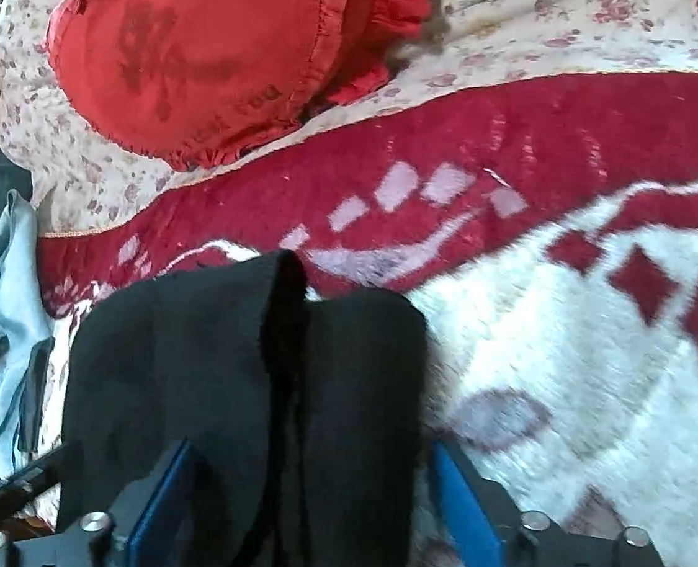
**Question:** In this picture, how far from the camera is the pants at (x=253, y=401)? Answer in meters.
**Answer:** 0.112m

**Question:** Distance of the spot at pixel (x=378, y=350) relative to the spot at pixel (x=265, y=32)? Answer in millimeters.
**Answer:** 280mm

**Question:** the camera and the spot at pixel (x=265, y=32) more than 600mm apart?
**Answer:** nope

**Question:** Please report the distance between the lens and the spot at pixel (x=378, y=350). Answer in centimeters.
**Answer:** 10.8cm

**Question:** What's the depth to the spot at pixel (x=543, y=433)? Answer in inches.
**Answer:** 3.7in

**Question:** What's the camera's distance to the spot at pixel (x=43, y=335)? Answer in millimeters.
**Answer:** 426mm

